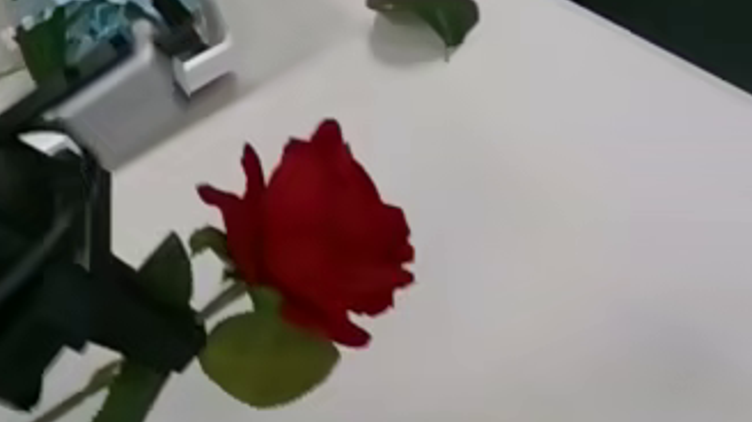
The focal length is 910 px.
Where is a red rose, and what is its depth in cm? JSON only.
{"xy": [322, 230], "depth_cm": 34.9}
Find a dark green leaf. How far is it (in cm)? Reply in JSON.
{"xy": [450, 21], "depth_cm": 67.9}
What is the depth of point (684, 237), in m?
0.479
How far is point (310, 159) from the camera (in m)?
0.353
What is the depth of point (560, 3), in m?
0.668
